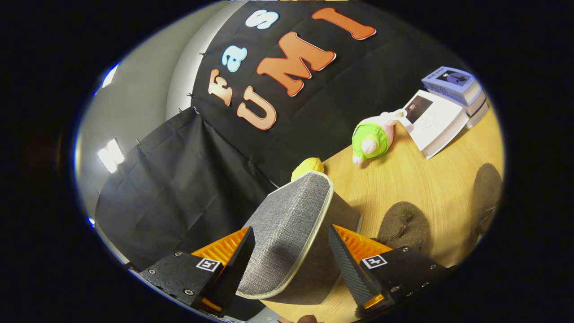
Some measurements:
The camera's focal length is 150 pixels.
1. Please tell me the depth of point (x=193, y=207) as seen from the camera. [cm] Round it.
91
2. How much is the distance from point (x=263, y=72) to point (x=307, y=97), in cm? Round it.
31
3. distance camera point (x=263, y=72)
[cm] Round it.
65
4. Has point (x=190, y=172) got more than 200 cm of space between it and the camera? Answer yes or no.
No
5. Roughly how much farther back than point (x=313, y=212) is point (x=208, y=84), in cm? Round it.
69
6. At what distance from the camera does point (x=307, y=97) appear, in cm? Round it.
66
